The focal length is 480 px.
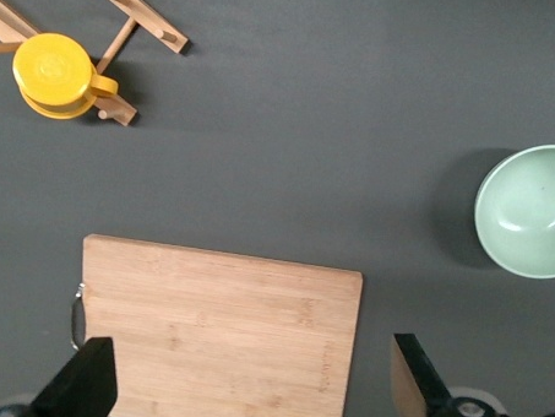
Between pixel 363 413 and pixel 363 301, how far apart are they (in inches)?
5.85

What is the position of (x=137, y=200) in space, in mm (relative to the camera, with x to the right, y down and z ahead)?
(-165, -10, 565)

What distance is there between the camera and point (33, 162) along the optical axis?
0.57 meters

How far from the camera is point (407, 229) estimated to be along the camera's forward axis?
53.4 cm

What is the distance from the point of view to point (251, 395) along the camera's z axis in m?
0.59

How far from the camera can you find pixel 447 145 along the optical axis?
19.94 inches

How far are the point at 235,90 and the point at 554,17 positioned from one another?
33.7 cm

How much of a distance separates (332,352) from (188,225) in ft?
0.74

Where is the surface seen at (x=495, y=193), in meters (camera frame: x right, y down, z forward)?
(0.233, -0.016, 0.502)

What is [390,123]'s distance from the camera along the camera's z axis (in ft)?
1.67

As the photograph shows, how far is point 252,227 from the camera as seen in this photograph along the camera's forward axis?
0.56 meters

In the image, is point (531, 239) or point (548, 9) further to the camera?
point (531, 239)

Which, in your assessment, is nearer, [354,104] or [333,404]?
[354,104]

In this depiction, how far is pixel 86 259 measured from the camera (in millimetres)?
577

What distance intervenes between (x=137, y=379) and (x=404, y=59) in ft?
1.63

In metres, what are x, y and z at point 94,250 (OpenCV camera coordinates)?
(-0.218, 0.050, 0.573)

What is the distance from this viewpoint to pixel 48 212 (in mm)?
583

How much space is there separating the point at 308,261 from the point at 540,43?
33.9cm

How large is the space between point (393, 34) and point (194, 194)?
28.2 cm

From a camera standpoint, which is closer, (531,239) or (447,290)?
(531,239)

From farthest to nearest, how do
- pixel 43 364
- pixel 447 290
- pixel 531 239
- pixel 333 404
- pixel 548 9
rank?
pixel 43 364
pixel 333 404
pixel 447 290
pixel 531 239
pixel 548 9

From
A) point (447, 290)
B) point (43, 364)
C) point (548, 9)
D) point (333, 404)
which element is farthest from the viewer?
point (43, 364)

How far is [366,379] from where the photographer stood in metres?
0.58
